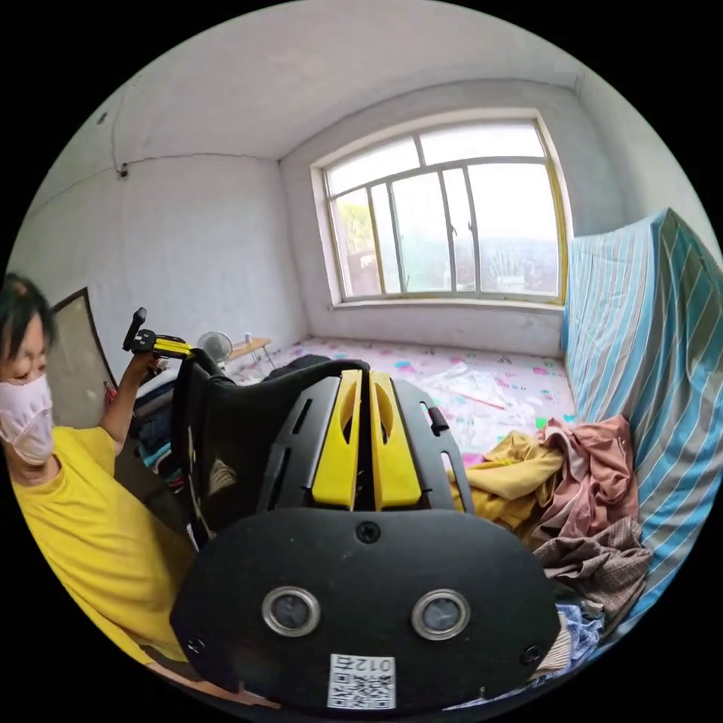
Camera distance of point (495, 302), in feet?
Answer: 5.5 ft
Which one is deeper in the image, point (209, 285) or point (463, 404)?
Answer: point (209, 285)
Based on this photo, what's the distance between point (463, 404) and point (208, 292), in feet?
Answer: 8.8 ft
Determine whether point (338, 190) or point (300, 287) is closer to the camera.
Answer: point (338, 190)
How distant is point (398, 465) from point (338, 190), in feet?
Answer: 9.5 ft
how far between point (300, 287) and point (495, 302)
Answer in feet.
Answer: 7.9 ft
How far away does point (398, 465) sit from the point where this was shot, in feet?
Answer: 0.2 ft
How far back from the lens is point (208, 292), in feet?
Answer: 6.1 ft
